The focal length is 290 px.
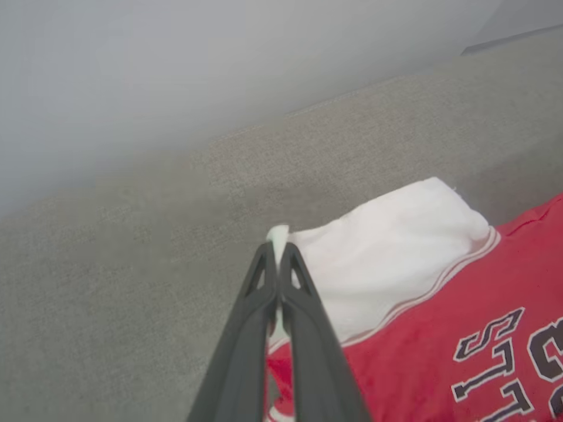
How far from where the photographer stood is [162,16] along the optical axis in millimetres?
254

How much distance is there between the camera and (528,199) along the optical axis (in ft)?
0.985

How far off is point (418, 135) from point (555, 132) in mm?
189

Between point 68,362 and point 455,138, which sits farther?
point 455,138

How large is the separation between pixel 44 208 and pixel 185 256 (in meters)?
0.147

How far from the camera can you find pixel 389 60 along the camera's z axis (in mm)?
426

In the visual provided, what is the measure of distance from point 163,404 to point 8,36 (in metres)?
0.324

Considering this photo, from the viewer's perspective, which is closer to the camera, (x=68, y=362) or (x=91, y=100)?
(x=68, y=362)

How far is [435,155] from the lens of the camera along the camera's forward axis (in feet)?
1.038

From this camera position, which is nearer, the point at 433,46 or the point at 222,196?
the point at 222,196

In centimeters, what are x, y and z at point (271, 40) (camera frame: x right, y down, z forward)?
(-1.2, -19.5, 32.1)

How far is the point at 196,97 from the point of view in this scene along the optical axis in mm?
362

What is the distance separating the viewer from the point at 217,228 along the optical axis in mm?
267

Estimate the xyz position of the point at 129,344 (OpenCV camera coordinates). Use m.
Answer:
(-0.122, 0.108, 0.231)

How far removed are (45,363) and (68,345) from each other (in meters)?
0.022

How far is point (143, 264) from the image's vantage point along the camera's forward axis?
25.3 centimetres

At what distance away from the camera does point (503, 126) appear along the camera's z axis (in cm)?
34.1
